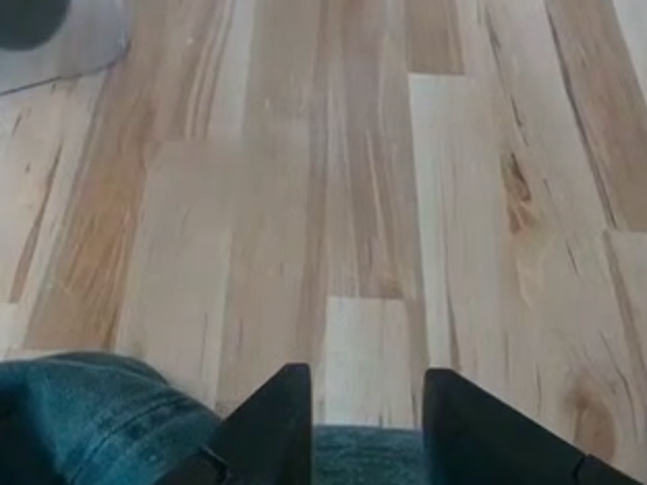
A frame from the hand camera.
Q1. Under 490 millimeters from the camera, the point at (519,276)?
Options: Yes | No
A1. Yes

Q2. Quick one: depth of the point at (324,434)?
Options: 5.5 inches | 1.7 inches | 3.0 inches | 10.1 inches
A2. 10.1 inches

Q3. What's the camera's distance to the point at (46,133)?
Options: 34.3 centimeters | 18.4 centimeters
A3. 34.3 centimeters

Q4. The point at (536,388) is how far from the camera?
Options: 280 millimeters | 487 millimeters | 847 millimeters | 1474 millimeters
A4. 280 millimeters

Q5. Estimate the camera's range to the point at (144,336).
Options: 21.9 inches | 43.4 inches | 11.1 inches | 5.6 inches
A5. 11.1 inches

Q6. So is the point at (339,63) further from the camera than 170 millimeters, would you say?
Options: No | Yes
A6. Yes

